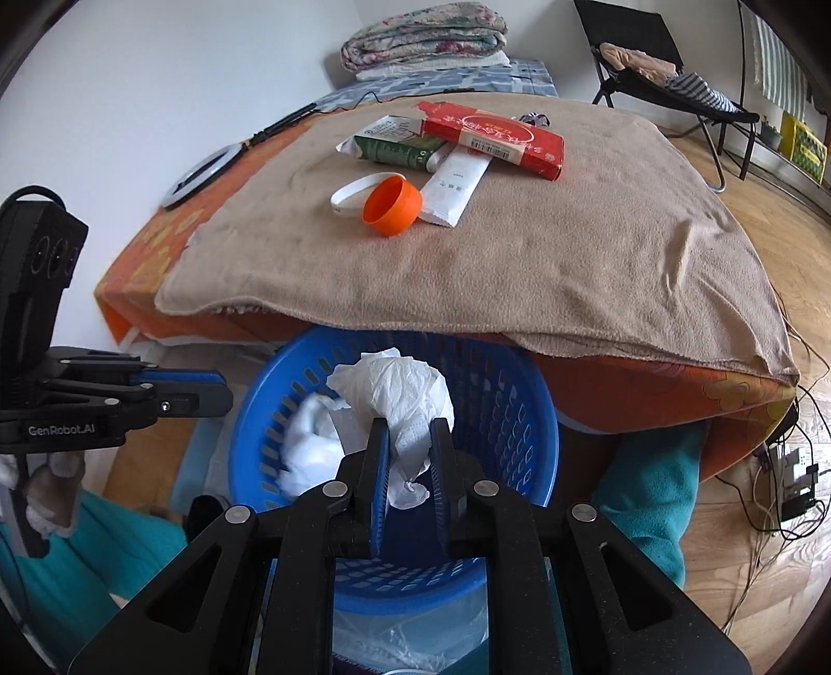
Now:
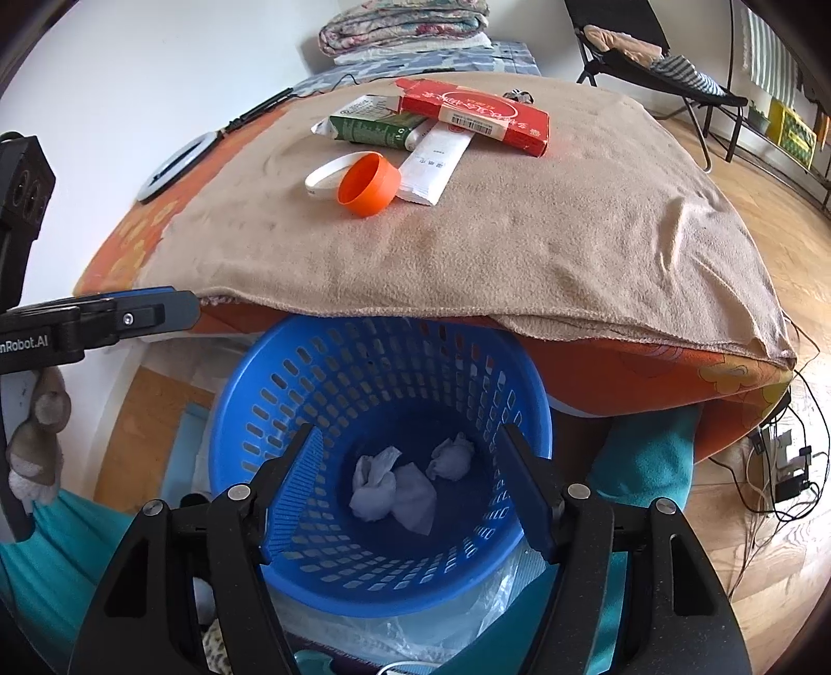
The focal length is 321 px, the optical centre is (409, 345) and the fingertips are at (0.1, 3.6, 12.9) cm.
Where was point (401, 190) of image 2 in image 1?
[422, 212]
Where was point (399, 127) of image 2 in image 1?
[420, 150]
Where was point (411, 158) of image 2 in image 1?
[432, 181]
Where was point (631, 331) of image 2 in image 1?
[635, 348]
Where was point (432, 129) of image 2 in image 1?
[452, 152]
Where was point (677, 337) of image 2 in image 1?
[679, 355]
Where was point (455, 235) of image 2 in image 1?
[472, 256]
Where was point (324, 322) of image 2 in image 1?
[347, 334]
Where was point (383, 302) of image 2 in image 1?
[404, 317]
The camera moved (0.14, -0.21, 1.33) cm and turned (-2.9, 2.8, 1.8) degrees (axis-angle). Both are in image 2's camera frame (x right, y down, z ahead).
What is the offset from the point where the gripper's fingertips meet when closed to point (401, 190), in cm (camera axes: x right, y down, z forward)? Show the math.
Same point in image 1: (422, 212)
Lens distortion: small
With the camera's turn undone = (422, 212) rotated by (2.9, -2.8, -1.8) degrees = (402, 193)
Shift in y = 193 - 190 = 3 px, too small to triangulate
Estimated depth ≈ 21.2 cm
Right of the camera ≈ -0.6 cm
Down from the camera ≈ -11.2 cm
From the fingertips = (right, down, depth) - fingertips = (-0.6, -11.2, 21.2) - (0.1, 3.6, 12.9) = (-0.7, -14.8, 8.3) cm
Between the fingers? no
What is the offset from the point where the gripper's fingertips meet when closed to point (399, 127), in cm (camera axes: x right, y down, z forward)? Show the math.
Same point in image 1: (420, 150)
Lens distortion: too large to triangulate
Estimated depth ≈ 24.7 cm
Right of the camera ≈ -0.9 cm
Down from the camera ≈ -20.1 cm
From the fingertips = (right, down, depth) - fingertips = (-0.9, -20.1, 24.7) - (0.1, 3.6, 12.9) = (-1.0, -23.7, 11.8) cm
Between the fingers? no
